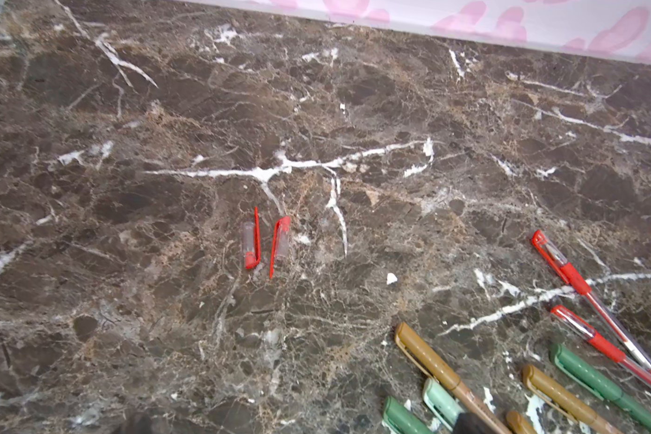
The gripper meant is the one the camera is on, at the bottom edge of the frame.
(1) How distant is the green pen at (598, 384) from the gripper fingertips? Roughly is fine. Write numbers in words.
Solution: thirty centimetres
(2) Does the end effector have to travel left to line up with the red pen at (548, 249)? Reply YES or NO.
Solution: NO
